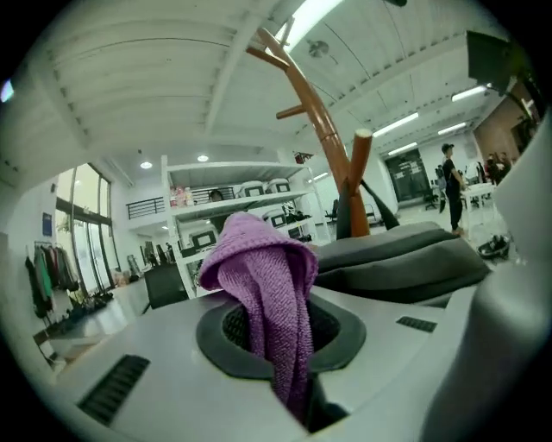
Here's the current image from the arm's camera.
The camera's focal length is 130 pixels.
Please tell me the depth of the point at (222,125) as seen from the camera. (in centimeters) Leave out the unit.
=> 177.8
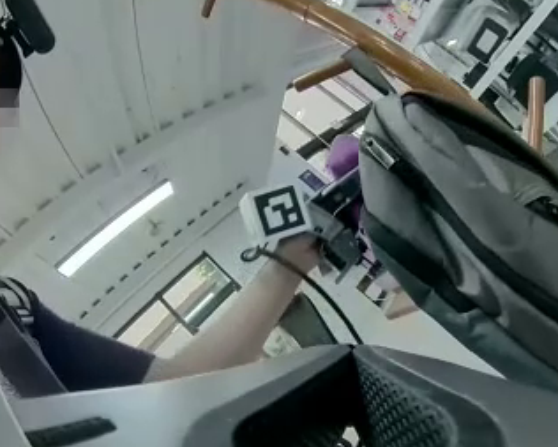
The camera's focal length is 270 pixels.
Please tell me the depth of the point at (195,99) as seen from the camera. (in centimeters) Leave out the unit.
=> 237.3
